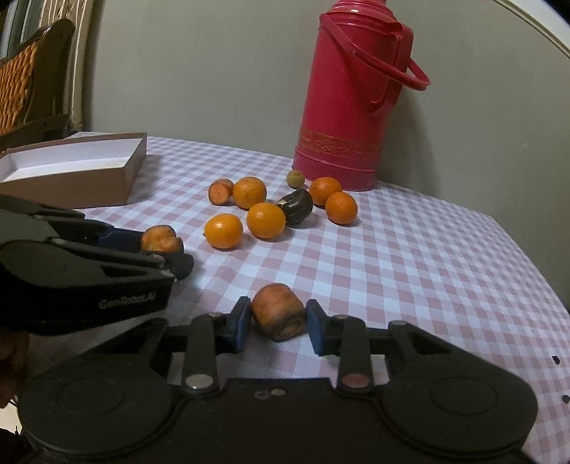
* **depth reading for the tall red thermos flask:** 286 millimetres
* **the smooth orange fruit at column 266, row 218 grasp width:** 36 millimetres
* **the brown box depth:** 230 millimetres
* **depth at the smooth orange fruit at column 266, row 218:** 238 millimetres
